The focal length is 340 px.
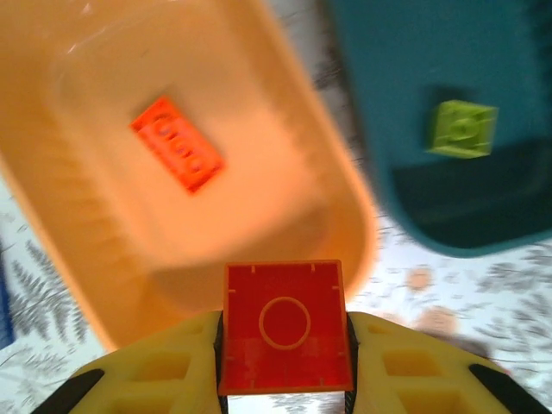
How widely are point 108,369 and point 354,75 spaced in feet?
0.552

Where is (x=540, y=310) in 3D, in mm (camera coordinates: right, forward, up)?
(197, 251, -78)

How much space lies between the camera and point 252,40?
20.9 centimetres

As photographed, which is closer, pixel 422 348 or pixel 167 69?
pixel 422 348

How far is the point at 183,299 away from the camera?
23.9 centimetres

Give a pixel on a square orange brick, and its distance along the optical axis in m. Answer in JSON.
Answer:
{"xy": [285, 322], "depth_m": 0.082}

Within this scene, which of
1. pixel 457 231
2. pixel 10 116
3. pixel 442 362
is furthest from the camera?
pixel 457 231

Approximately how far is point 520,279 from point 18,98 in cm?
35.9

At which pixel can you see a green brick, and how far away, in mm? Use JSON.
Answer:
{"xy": [463, 128], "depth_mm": 222}

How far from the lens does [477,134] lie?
222 mm

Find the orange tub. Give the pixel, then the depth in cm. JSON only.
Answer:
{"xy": [345, 185], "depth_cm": 17.9}

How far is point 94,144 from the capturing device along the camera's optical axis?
23.2cm

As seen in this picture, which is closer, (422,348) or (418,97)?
(422,348)

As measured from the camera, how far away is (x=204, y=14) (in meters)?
0.231

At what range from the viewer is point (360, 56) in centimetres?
23.8

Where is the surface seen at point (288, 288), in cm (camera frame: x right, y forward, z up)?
(0.2, 8.5, -2.0)

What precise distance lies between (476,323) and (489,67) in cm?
18.8

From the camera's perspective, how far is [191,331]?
0.079 meters

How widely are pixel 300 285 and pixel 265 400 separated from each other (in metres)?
0.204

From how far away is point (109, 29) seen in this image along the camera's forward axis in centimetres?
22.7
